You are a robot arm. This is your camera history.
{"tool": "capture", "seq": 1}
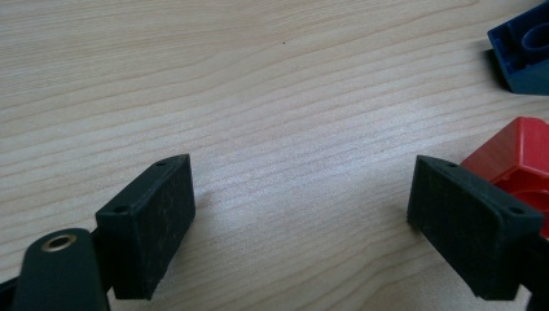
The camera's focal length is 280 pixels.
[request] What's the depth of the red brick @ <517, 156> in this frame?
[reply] 78 millimeters
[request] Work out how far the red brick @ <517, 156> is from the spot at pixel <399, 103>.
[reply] 56 millimeters
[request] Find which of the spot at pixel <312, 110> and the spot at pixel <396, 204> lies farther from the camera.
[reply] the spot at pixel <312, 110>
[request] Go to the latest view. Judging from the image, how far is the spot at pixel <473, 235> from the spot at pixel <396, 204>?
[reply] 41 millimeters
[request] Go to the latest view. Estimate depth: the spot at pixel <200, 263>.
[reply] 95 millimeters
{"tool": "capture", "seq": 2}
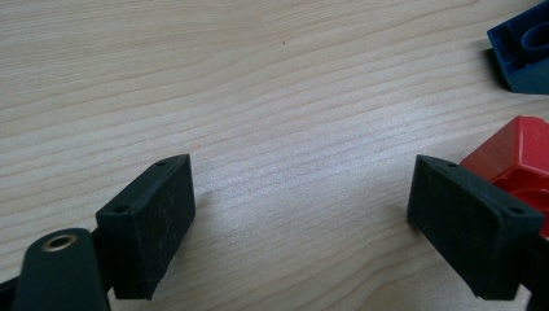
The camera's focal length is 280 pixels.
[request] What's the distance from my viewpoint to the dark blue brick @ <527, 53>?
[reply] 123 millimeters
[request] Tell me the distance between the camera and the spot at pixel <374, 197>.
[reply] 106 millimeters
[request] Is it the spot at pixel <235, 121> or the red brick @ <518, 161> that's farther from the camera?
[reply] the spot at pixel <235, 121>
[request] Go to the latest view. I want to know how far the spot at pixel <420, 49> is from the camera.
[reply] 144 millimeters
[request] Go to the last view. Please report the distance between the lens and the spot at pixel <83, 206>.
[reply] 104 millimeters
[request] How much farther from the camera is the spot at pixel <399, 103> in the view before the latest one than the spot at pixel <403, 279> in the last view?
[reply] 35 millimeters
